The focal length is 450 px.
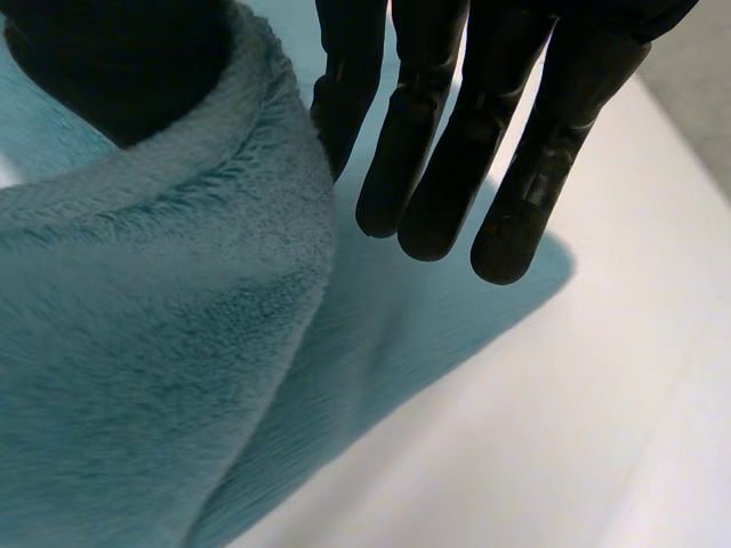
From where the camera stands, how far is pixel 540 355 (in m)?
0.285

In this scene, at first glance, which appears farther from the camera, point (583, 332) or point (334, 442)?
point (583, 332)

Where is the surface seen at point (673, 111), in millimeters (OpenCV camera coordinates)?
(398, -203, 568)

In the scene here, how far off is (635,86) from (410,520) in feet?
1.960

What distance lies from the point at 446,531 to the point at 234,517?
0.102 metres

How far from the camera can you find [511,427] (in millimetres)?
253

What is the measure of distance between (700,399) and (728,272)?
19.8 cm

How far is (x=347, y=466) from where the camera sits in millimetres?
203

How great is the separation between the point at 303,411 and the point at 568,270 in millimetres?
231

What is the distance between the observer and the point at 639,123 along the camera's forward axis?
52.8cm

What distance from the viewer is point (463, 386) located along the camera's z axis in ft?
0.814

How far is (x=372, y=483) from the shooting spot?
20.6 centimetres

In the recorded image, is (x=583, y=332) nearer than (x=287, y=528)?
No

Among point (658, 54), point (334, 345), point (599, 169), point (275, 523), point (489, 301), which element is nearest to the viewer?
point (275, 523)

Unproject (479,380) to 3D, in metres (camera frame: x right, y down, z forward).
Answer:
(0.067, 0.063, 0.254)

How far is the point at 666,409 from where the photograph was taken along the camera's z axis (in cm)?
32.9

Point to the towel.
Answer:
(150, 344)

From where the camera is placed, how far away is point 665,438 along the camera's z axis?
0.316 meters
